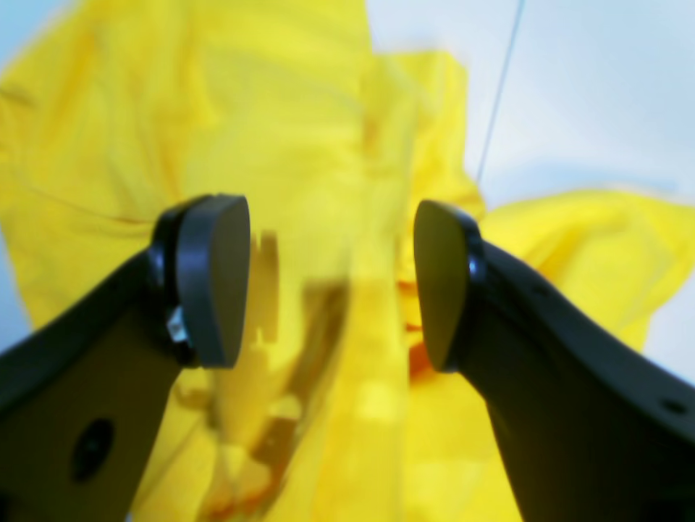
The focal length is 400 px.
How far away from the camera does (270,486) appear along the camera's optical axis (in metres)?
0.216

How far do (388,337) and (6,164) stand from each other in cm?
24.9

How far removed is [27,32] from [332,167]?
20.7 centimetres

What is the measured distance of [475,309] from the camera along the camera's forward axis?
86 mm

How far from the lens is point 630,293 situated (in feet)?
0.688

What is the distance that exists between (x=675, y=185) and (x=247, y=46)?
240 millimetres

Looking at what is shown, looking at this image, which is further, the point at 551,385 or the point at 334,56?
the point at 334,56

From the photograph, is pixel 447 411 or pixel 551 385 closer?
pixel 551 385

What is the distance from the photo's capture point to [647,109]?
0.696ft

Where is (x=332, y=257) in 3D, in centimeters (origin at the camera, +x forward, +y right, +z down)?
(21.6, -0.8, -0.2)

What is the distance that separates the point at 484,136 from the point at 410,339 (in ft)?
0.380

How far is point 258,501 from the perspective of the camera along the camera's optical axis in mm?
216

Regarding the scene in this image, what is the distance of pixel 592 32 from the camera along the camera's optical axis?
214 mm

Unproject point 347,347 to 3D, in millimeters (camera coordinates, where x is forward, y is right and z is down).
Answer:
(214, 0, 47)

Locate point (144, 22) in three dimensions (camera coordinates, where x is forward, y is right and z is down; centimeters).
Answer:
(22.3, -11.8, -13.8)

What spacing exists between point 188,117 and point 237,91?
0.030 metres

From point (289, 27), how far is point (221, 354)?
0.201 meters

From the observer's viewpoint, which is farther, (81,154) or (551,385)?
(81,154)

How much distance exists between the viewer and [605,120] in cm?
21.3

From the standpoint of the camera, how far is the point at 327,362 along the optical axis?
0.216 meters

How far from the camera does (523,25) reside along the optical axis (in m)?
0.215
